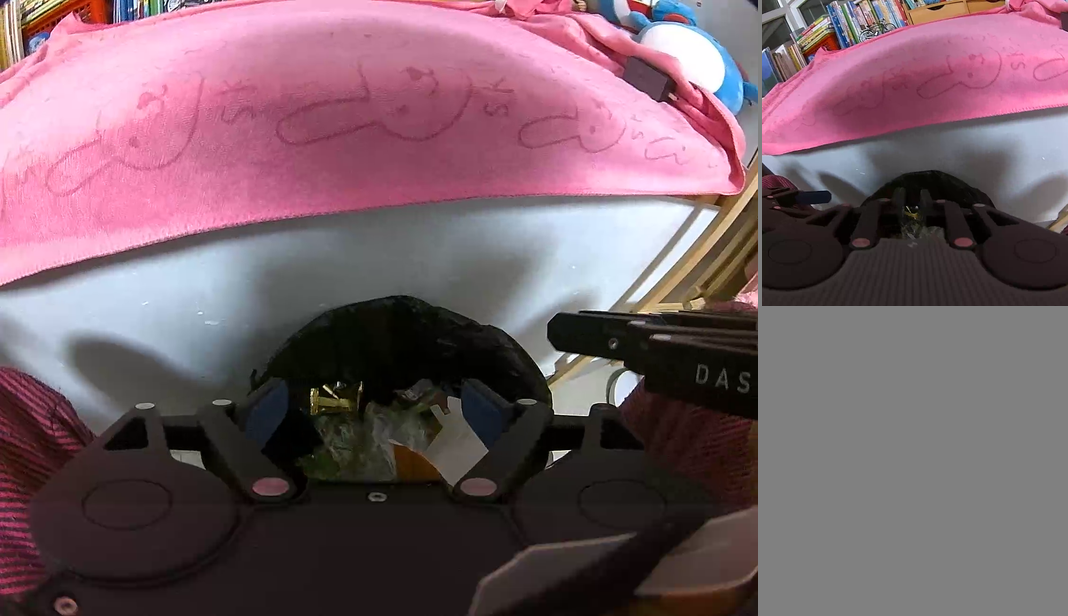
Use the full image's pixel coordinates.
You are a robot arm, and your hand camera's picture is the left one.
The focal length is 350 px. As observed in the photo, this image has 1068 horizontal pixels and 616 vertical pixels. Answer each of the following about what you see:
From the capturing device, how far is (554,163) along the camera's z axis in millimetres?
217

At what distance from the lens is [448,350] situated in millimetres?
392

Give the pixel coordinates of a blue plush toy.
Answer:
[686, 53]

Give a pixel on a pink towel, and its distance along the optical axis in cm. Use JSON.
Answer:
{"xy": [332, 118], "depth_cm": 17.4}

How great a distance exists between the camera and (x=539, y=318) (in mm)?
494

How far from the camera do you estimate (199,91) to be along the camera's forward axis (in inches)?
5.65

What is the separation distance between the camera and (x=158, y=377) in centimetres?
41.6

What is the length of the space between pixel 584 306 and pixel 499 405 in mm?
493

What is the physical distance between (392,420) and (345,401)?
65 millimetres

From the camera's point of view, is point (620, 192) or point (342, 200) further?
point (620, 192)

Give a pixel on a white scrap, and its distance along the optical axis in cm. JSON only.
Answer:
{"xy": [455, 436], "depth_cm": 39.3}

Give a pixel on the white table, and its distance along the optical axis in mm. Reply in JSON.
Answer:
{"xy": [191, 303], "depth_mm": 326}

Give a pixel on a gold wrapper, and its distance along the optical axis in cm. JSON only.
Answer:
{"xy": [332, 400], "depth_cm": 41.4}

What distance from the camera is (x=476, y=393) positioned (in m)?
0.123

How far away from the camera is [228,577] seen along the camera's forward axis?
0.113 feet

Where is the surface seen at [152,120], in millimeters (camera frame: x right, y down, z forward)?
(-121, -96, 145)

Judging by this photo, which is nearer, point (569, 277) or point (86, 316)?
point (86, 316)

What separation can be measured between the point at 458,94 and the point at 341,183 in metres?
0.087

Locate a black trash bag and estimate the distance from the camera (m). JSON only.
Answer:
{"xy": [401, 333], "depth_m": 0.393}

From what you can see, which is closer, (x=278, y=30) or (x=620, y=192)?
(x=278, y=30)

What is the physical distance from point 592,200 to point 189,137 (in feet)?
1.231

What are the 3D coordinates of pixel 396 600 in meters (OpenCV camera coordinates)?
(0.003, 0.042, 0.036)

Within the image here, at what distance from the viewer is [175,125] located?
15.2 centimetres
